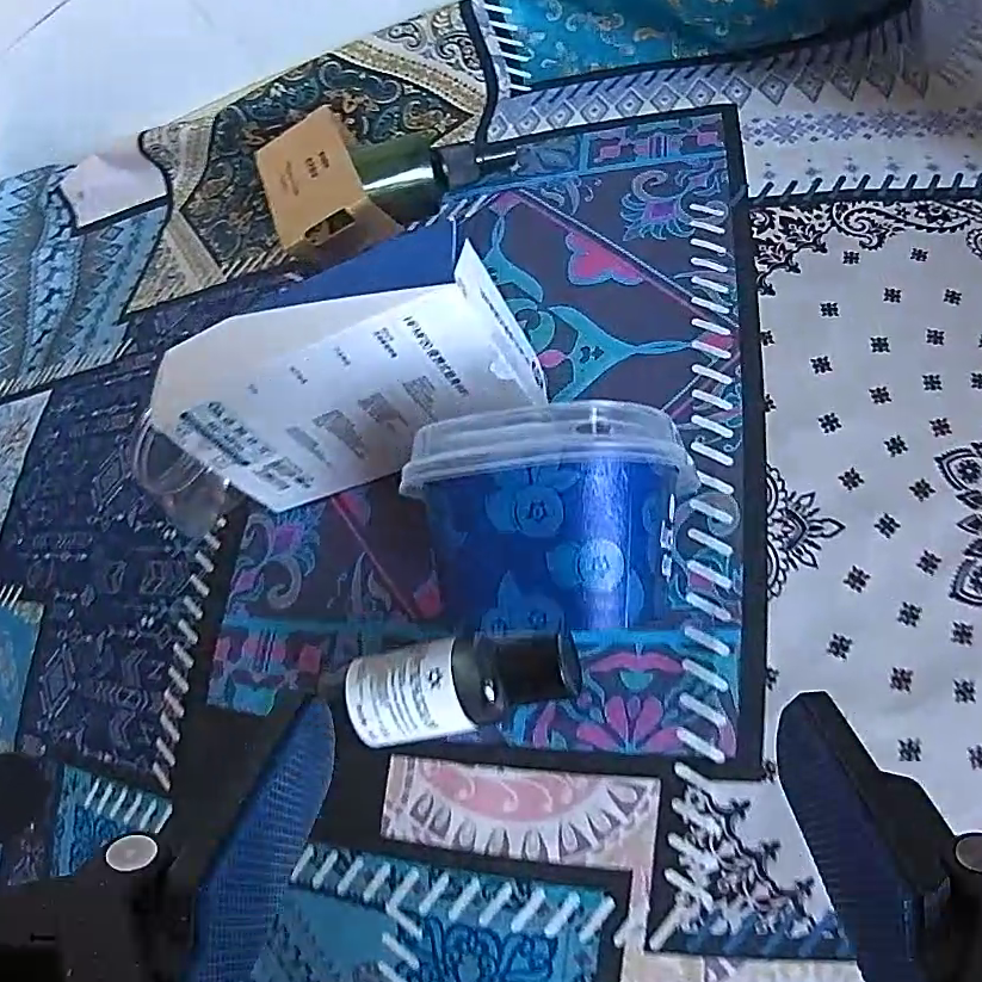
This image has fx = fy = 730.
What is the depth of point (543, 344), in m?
0.264
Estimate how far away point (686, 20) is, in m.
0.282
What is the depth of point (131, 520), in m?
0.305
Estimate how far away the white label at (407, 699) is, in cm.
20.6
